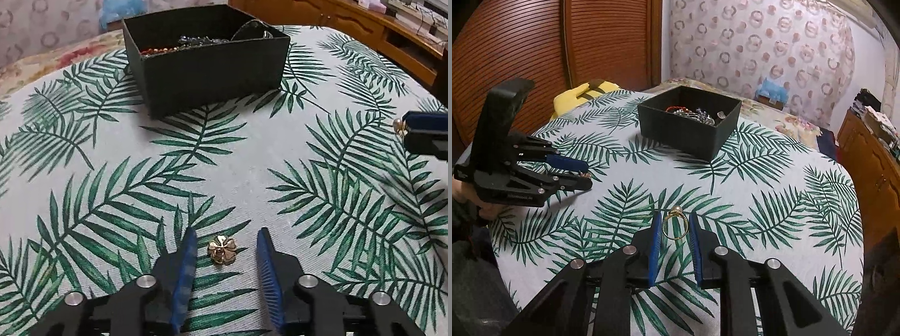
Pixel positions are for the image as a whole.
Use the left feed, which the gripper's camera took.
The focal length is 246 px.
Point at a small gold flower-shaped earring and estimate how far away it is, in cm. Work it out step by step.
Location: (222, 248)
Opposite edges: (207, 250), (236, 250)
Size in the image = 236 - 207 = 29 px
Physical size ~ 1.5 cm
Distance = focal length * physical size / size in the image = 246 * 1.5 / 29 = 12.7 cm
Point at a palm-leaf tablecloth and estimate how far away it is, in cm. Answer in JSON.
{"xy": [308, 182], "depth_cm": 15.9}
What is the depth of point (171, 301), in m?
0.070
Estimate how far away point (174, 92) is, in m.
0.177
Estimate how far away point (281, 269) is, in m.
0.087
